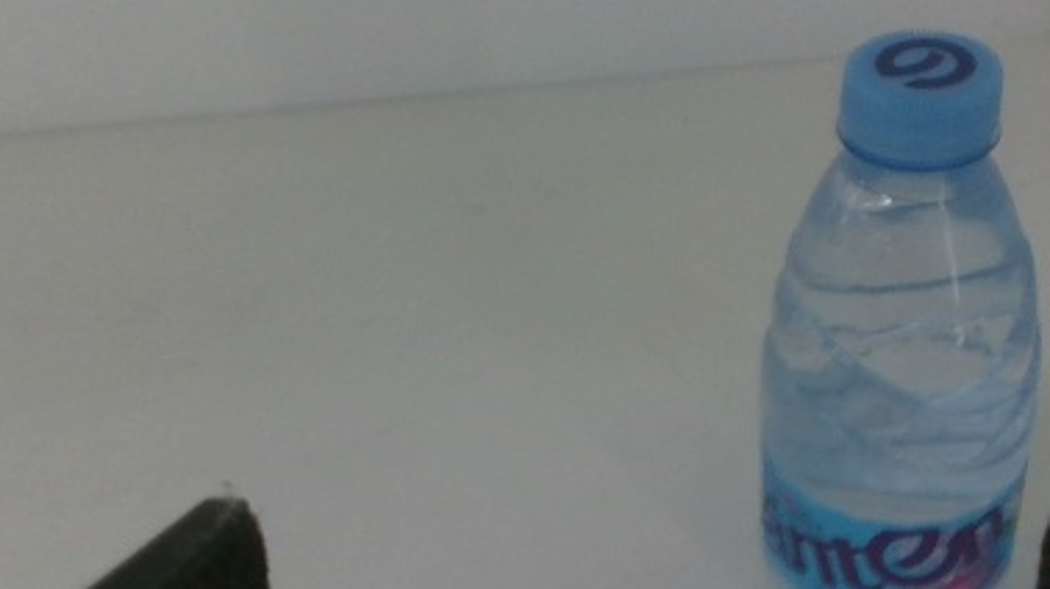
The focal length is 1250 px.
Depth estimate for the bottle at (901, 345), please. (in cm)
27.6
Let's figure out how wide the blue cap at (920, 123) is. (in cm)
3.0
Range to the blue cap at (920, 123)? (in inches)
9.7
